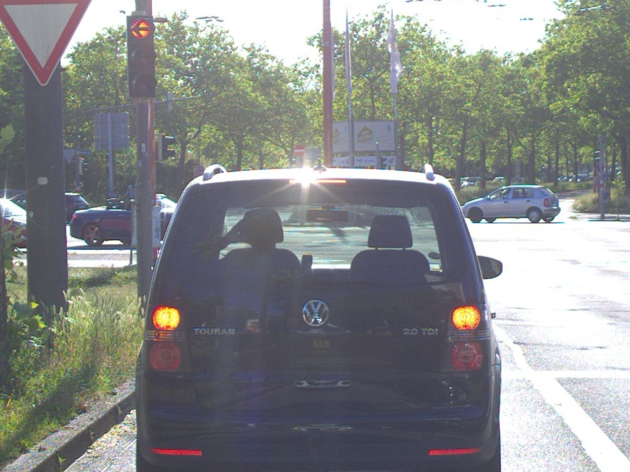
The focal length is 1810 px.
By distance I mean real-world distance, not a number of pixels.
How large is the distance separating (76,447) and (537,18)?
31.8 meters

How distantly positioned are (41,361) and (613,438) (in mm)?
3803

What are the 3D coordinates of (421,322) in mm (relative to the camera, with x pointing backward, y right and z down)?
(-7926, 468, 375)

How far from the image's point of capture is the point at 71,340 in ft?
45.6

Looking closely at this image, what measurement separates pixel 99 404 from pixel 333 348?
3906 mm

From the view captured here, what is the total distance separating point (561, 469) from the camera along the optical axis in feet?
32.9

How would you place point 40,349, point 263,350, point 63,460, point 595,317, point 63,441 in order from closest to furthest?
point 263,350, point 63,460, point 63,441, point 40,349, point 595,317

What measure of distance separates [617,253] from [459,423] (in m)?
34.2

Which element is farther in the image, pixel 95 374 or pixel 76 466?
pixel 95 374

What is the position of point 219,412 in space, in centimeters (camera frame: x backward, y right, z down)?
(-805, -42, 77)

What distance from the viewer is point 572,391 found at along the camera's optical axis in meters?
13.8

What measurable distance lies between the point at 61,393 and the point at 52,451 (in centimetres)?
243

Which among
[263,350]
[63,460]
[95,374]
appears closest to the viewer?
[263,350]

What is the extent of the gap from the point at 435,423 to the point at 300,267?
6.71ft

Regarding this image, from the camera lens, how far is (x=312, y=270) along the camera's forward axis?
383 inches

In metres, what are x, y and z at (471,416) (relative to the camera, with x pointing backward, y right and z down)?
(-8.06, 0.70, 0.80)

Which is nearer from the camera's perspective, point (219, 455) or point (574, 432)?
point (219, 455)

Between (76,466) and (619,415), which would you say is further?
(619,415)

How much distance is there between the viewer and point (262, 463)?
791 cm

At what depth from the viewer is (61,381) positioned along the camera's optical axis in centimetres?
1265

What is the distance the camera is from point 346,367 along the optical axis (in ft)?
26.3

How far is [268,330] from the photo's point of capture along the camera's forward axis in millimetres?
8015

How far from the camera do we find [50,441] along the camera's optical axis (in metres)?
10.1
